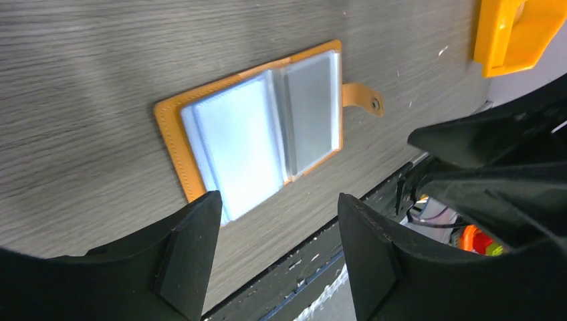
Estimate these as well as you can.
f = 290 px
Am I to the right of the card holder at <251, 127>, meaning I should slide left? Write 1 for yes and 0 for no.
1
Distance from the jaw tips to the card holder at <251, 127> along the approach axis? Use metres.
0.064 m
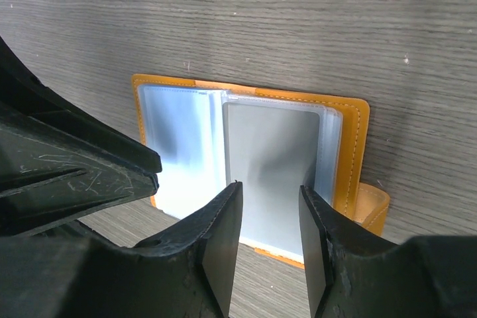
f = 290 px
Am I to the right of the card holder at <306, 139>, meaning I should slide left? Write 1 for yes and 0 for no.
0
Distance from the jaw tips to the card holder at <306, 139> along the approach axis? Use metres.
0.015 m
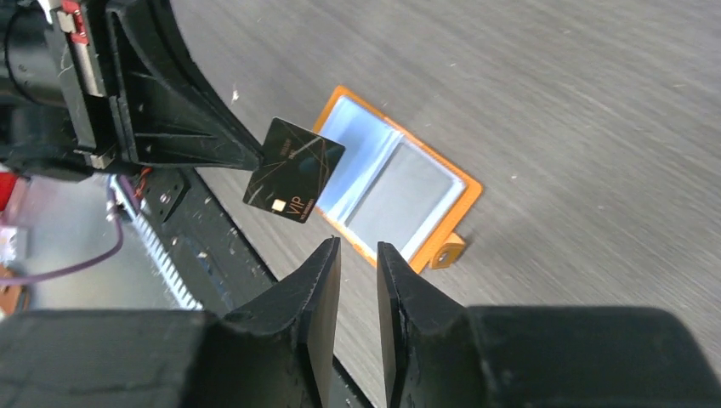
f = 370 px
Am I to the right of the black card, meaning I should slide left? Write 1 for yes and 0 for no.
1
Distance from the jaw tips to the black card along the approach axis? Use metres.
0.109 m
